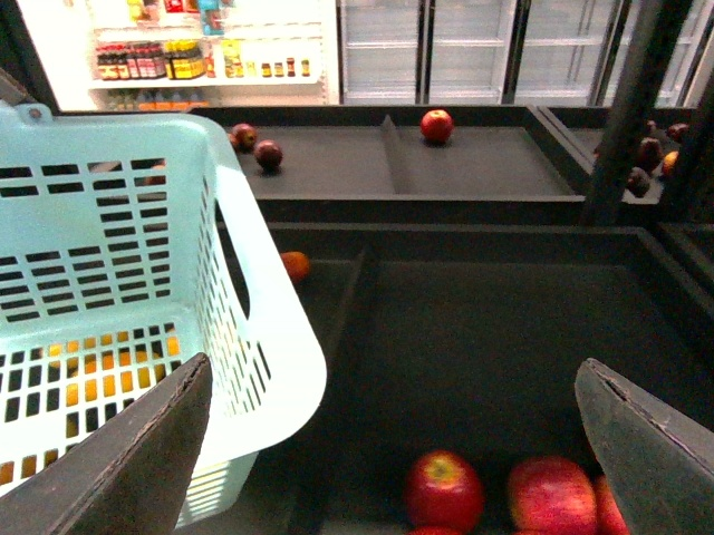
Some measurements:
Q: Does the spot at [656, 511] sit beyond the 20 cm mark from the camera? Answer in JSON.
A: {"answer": false}
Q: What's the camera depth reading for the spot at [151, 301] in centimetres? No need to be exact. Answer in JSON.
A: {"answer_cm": 43}
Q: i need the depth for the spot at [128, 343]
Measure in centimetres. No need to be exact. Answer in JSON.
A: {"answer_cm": 41}
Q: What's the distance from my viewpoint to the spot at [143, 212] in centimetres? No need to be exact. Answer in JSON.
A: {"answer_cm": 38}
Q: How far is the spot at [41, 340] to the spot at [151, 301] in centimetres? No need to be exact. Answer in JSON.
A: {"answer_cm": 10}
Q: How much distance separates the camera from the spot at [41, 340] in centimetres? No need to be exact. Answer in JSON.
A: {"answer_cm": 40}
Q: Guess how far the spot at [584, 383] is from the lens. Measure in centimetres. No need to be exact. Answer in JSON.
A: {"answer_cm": 10}
